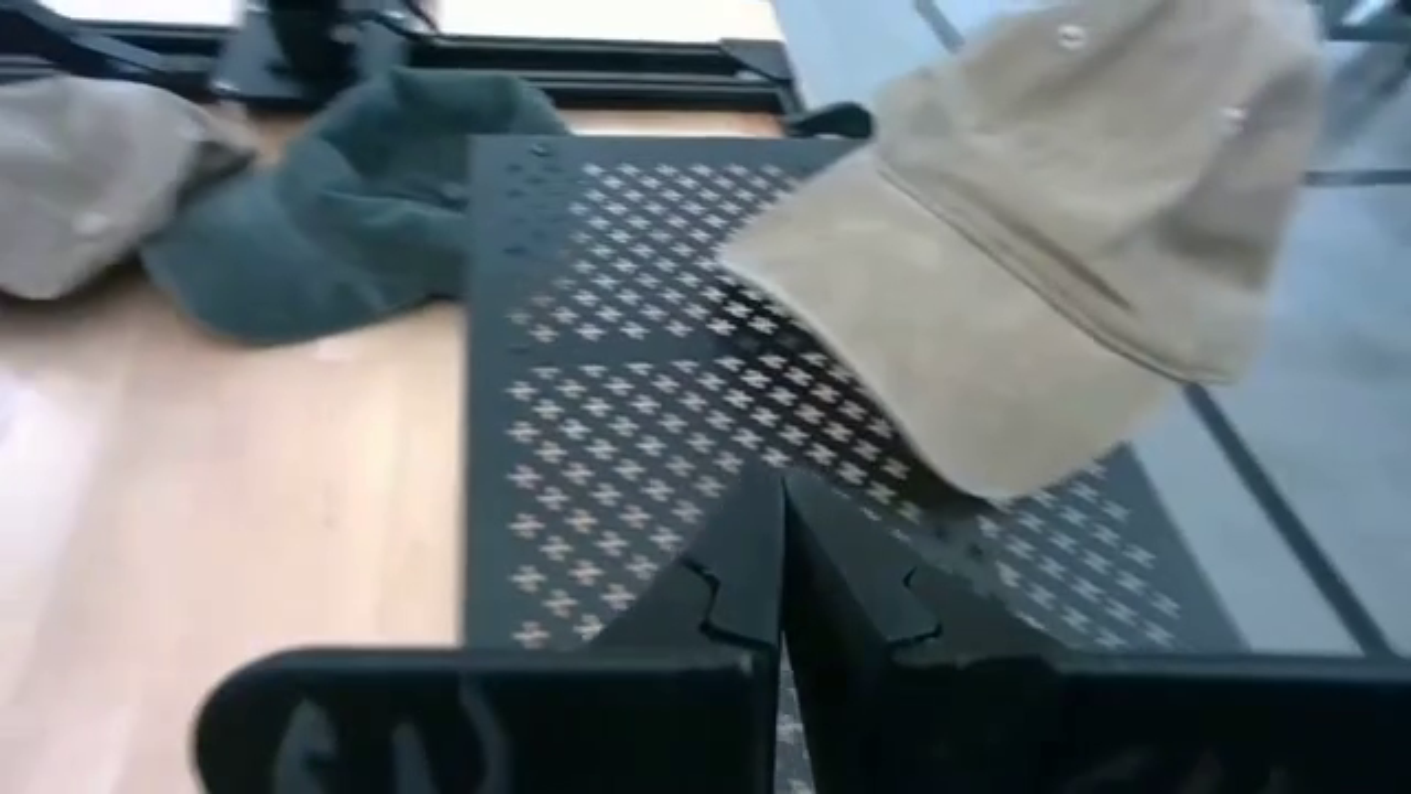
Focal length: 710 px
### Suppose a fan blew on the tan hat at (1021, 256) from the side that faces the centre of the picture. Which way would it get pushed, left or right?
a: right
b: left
a

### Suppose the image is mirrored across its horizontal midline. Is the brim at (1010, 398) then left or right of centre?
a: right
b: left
a

